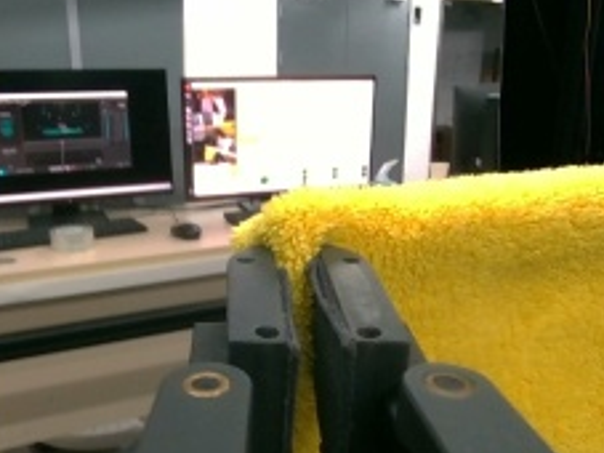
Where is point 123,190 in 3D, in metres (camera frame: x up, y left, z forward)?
(0.103, 0.511, 1.612)

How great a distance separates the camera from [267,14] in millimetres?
3377

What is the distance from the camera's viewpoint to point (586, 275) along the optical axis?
5.82 inches

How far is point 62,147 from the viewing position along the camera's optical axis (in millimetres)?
1504

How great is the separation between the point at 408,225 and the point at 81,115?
1.555 metres

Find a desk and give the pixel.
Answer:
[70,267]

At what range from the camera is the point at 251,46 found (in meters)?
3.354

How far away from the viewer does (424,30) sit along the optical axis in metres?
4.048

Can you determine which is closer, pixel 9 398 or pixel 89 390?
pixel 9 398

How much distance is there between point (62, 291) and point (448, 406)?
47.63 inches

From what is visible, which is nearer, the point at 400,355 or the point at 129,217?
the point at 400,355

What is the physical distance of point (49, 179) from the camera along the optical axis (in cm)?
150.0

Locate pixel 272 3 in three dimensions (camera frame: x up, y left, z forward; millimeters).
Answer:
(1272, 180, 3394)

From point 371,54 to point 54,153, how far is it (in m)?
2.741

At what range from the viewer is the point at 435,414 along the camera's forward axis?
0.212 ft

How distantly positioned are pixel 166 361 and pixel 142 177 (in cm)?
55.4

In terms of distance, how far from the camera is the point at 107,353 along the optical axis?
129.1cm

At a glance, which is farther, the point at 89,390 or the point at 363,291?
the point at 89,390
